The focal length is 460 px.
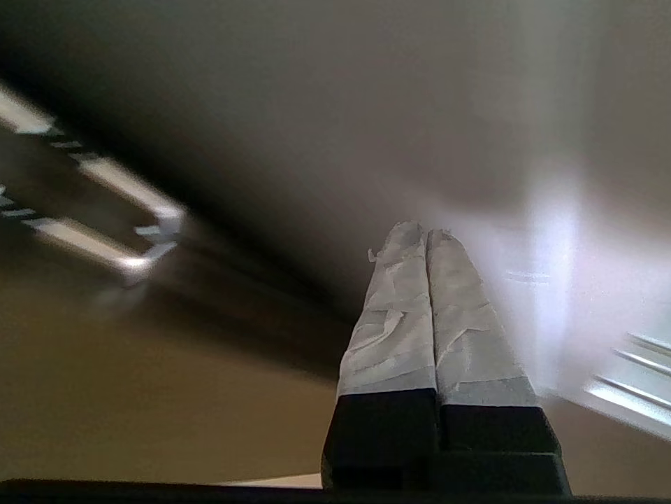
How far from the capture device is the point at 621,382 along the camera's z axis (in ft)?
1.759

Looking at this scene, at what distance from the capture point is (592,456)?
1.894 feet

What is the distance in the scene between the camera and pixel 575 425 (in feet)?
1.962

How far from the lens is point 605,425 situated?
0.583m

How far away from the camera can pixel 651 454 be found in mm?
551

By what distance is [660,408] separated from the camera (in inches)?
20.24

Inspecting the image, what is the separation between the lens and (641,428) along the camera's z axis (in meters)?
0.564

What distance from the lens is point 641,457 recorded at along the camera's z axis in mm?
554
